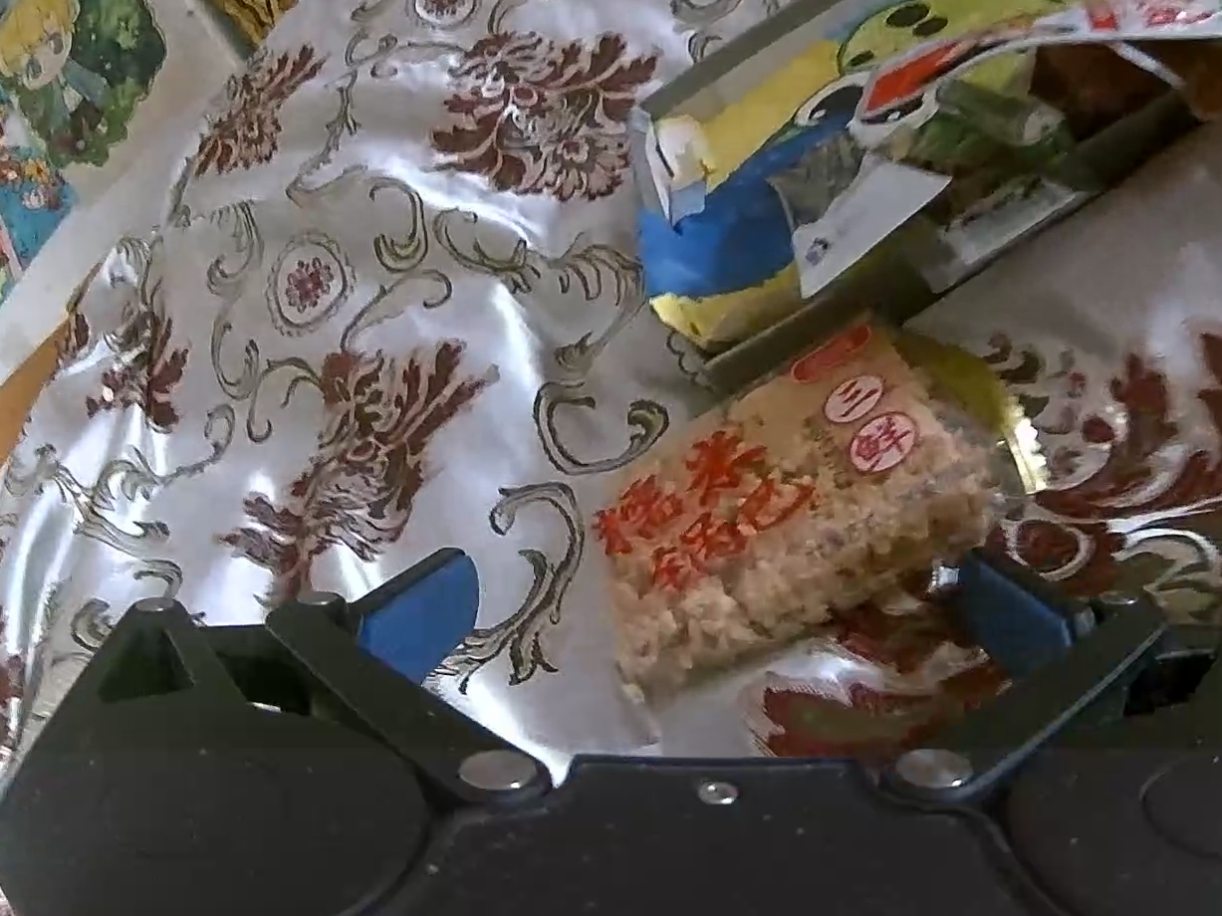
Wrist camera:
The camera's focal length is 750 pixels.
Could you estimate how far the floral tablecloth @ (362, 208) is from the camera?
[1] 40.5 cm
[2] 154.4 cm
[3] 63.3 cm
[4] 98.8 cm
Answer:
1
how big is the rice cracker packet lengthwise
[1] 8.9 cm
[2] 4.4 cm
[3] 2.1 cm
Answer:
1
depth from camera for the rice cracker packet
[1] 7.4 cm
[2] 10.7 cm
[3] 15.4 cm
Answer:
3
